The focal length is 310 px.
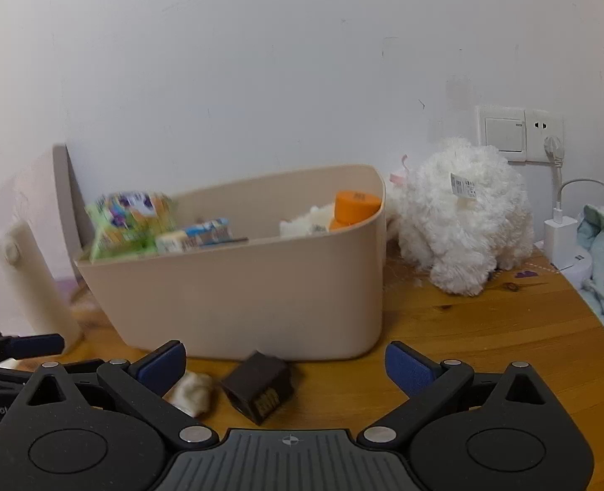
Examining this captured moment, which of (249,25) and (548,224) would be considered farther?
(249,25)

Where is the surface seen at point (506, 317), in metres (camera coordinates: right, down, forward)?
(0.189, 0.061, 0.238)

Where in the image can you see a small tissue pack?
(196,239)

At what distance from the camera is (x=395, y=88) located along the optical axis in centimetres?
38.2

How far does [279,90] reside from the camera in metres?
0.402

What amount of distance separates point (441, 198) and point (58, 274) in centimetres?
75.7

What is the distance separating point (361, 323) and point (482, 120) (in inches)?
14.48

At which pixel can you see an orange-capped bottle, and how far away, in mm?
(355, 208), 224 mm

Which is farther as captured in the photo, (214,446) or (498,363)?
(498,363)

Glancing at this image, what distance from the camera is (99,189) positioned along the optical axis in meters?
0.486

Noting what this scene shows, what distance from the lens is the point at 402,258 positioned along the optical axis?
1.180 ft

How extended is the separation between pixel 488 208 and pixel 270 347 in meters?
0.220

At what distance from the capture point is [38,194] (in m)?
0.512

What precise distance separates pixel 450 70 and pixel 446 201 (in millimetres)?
247

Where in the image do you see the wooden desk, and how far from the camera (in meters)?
[501, 342], 0.215 meters

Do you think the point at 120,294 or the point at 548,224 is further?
the point at 548,224

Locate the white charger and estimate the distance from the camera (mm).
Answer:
[560,237], 285 mm

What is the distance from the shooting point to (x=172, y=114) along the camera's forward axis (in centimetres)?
40.8

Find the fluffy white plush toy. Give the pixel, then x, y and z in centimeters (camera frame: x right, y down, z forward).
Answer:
(464, 216), at (14.0, -2.7, 24.4)

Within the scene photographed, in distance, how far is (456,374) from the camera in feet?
0.259

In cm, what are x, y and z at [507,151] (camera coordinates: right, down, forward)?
(31.2, -14.9, 38.8)

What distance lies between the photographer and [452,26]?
328 millimetres

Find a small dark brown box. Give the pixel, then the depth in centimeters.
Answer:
(259, 390), 18.4 centimeters
